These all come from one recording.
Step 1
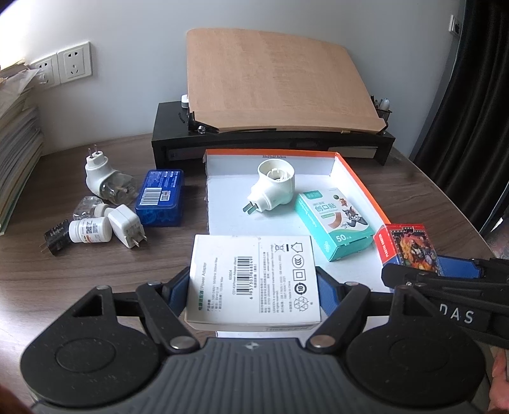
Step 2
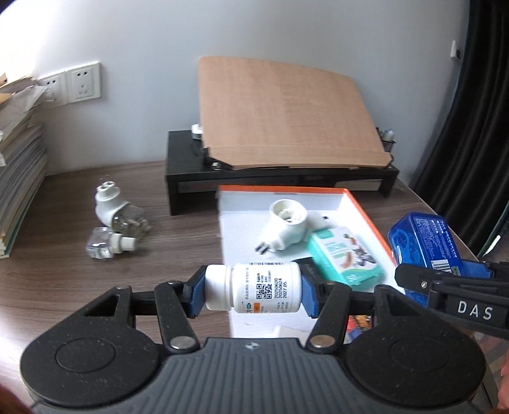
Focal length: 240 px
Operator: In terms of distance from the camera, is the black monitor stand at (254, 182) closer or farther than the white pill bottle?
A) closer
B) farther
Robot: B) farther
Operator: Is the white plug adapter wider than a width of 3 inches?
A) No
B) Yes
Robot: A) No
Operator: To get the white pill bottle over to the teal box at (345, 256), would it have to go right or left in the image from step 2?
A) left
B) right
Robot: B) right
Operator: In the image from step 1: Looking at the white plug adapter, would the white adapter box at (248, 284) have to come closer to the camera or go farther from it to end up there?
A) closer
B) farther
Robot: B) farther
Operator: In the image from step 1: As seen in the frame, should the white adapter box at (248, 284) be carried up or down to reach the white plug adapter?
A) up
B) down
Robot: A) up
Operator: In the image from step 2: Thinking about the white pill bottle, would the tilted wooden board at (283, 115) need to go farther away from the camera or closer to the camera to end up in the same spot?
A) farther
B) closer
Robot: B) closer
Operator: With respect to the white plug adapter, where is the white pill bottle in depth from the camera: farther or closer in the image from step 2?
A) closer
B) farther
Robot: A) closer
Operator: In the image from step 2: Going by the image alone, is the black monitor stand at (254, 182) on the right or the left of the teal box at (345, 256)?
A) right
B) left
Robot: B) left
